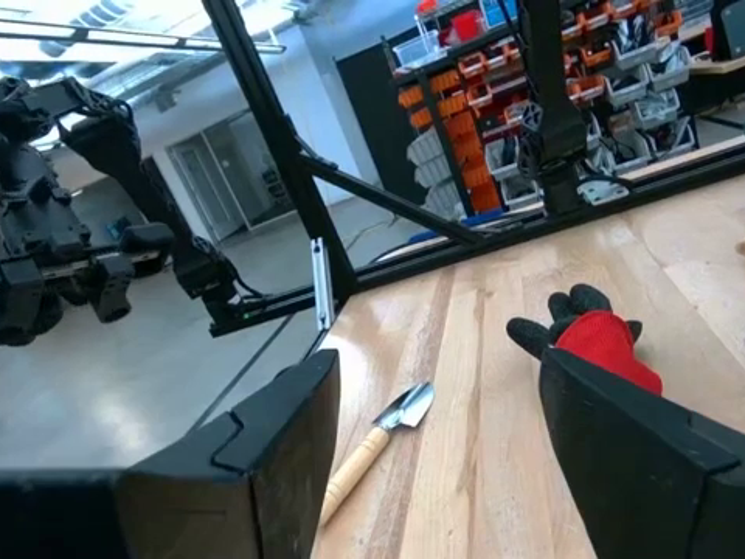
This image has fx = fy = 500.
### Turn the picture a quarter turn counterclockwise: would the red glove at (589, 333) be below or above the wooden handle at (343, 482)?
above

### Asked which side of the red glove at (589, 333) the wooden handle at (343, 482) is on, which answer would be a lie, left or right?
right

